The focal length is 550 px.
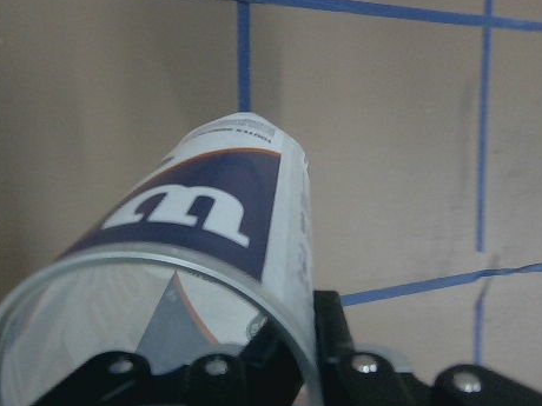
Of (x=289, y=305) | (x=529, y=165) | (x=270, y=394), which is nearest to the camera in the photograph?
(x=270, y=394)

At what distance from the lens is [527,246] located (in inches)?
22.17

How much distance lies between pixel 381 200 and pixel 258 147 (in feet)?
0.86

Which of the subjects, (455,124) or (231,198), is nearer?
(231,198)

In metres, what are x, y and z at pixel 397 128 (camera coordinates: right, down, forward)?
(0.106, -0.062, 0.463)

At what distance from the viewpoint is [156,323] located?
0.23 m

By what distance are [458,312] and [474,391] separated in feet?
1.49

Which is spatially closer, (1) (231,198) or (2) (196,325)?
(1) (231,198)

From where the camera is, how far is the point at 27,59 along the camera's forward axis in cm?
32.5

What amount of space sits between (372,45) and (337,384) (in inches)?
14.53

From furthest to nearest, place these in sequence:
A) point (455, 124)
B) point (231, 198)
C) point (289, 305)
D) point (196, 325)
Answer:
point (455, 124)
point (196, 325)
point (231, 198)
point (289, 305)

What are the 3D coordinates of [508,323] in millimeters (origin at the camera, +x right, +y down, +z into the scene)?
(242, 122, 567)

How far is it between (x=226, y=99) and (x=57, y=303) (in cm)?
23.0

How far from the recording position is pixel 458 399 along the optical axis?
0.10 meters

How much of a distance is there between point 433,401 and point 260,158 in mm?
122

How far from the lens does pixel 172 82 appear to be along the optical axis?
0.37 m

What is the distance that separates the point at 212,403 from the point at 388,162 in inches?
15.12

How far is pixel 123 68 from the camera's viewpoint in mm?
352

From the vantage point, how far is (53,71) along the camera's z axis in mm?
333

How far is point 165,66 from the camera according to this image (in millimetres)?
364

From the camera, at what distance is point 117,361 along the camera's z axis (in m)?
0.11

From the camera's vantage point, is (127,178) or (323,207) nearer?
(127,178)

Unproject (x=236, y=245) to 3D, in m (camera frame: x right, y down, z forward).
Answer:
(-0.009, 0.011, 0.148)
